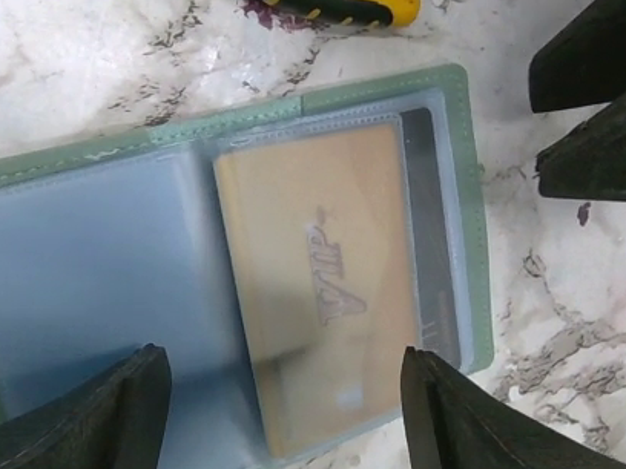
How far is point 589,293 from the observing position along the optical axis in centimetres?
24.9

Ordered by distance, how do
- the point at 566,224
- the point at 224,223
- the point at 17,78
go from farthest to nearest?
1. the point at 566,224
2. the point at 224,223
3. the point at 17,78

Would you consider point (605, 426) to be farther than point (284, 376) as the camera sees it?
Yes

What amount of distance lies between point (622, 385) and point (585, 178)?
171 mm

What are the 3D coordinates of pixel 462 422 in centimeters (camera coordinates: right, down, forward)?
(2.4, 3.0, 9.5)

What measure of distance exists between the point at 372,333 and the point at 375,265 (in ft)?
0.066

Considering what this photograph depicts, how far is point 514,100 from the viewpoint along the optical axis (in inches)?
8.34

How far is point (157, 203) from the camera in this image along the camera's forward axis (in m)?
0.151

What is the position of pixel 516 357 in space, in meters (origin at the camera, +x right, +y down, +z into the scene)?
(0.079, 0.048, 0.230)

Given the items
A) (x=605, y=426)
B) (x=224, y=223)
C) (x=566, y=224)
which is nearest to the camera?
(x=224, y=223)

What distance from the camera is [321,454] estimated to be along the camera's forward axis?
0.187 m

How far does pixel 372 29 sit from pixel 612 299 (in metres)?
0.163

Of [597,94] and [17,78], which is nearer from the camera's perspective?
[17,78]

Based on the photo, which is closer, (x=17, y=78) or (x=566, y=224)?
(x=17, y=78)

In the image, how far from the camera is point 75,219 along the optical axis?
142 millimetres

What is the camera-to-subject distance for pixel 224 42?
0.156 m

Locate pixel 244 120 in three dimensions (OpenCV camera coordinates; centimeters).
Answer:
(-1.8, -3.0, 16.1)

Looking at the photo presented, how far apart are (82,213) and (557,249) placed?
176mm

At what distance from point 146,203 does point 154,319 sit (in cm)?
3.0

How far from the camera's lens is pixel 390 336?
7.06 inches

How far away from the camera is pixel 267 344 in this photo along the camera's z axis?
160mm

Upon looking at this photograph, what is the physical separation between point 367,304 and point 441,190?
0.047 meters

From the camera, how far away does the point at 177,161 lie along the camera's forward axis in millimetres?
153
